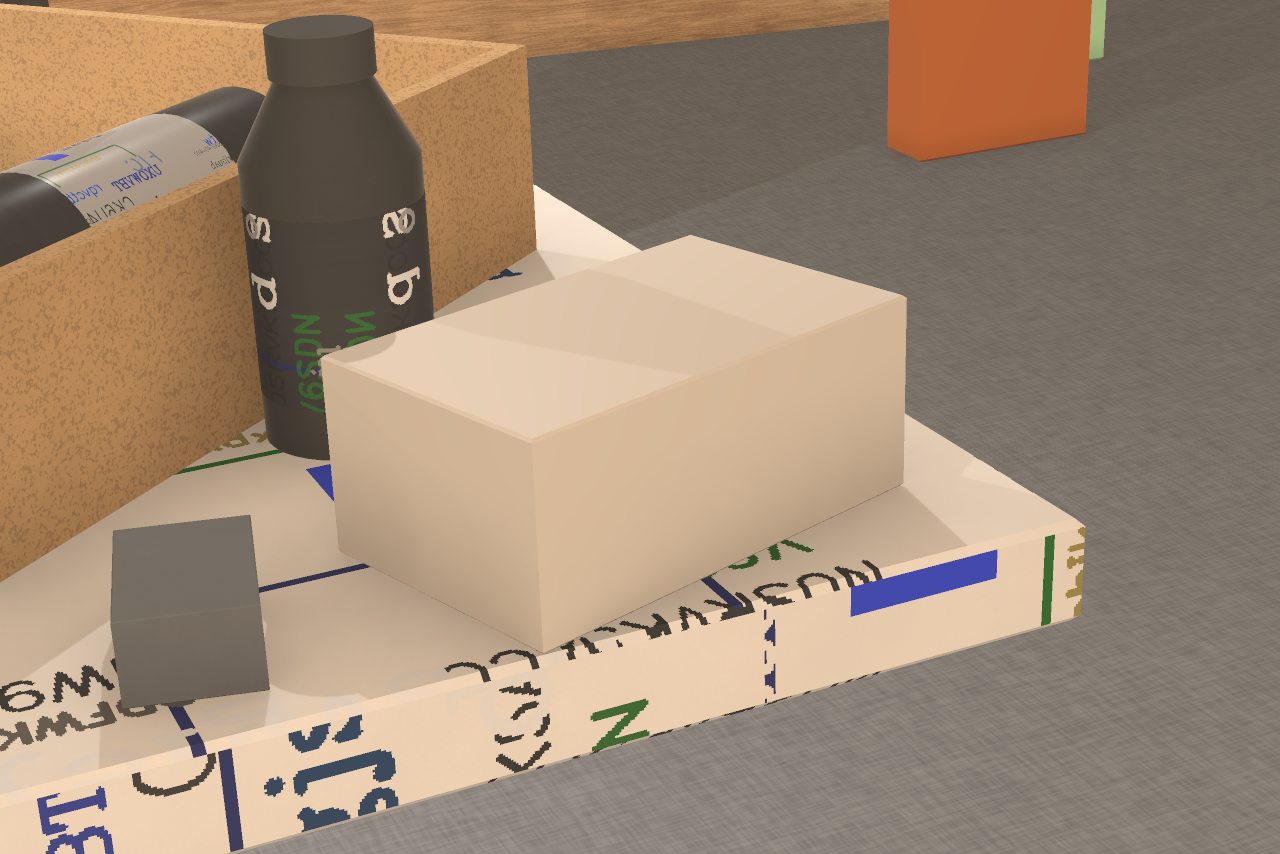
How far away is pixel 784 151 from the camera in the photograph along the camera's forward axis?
3285 millimetres

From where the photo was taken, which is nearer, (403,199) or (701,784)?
(403,199)

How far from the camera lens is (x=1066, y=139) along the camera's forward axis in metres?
3.30

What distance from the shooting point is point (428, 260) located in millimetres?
611

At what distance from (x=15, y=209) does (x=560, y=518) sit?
24.2 cm

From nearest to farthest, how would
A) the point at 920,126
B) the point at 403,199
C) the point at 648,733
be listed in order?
1. the point at 648,733
2. the point at 403,199
3. the point at 920,126

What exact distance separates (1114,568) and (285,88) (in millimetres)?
1494

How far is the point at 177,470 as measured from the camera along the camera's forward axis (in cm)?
60.5

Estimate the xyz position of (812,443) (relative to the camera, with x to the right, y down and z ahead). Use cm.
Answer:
(4.4, 0.4, 54.9)

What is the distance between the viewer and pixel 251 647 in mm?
484

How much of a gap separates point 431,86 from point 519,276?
0.272ft

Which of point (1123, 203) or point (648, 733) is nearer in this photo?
point (648, 733)

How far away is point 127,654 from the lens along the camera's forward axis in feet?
1.57

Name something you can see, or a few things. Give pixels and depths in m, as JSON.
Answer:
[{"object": "block", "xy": [187, 612], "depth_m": 0.478}]

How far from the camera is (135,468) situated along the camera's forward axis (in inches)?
23.13

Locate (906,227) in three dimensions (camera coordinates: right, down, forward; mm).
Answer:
(362, -271, 2917)

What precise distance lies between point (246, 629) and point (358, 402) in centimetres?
7.0

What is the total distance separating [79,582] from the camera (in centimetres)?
54.3
